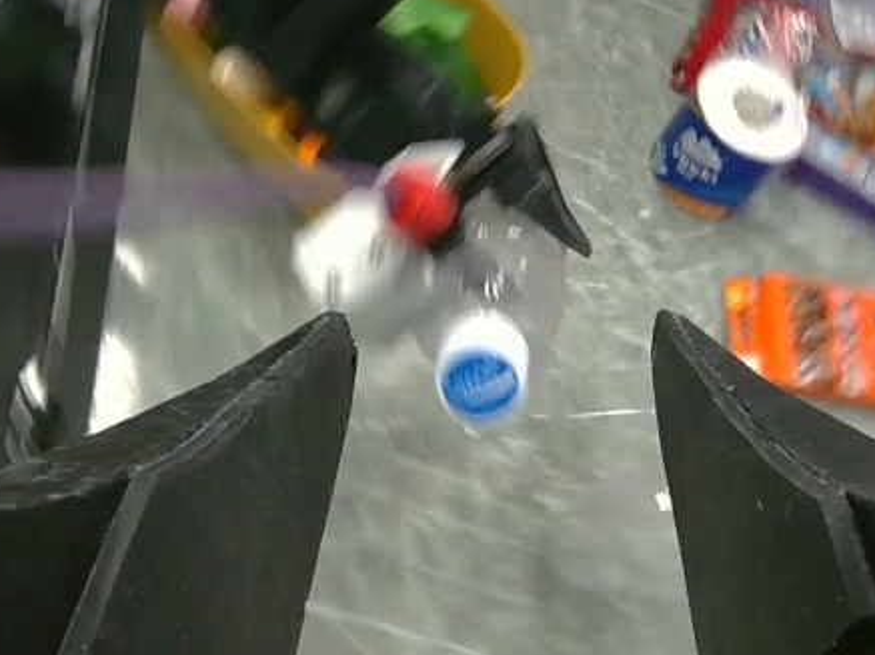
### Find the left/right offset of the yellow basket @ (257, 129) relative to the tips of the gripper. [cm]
Approximately 18.4 centimetres to the left.

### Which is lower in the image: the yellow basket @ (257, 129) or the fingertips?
In the image, the fingertips appear lower than the yellow basket @ (257, 129).

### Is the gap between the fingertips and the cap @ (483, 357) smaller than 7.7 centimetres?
no

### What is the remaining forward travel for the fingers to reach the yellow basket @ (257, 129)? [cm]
32.1 centimetres.

